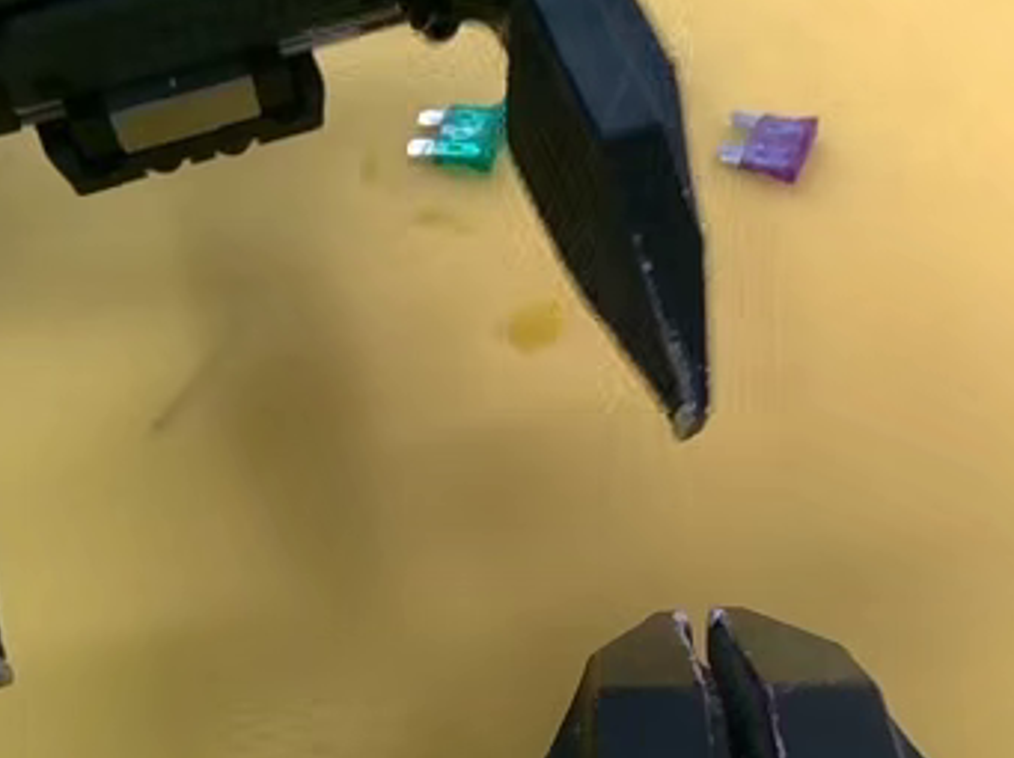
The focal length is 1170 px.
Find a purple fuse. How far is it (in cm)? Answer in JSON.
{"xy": [768, 141], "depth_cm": 23.6}
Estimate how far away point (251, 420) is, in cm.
19.2
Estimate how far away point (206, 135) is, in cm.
15.4
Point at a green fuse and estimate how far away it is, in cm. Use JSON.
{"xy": [456, 135], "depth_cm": 23.1}
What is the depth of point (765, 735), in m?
0.075
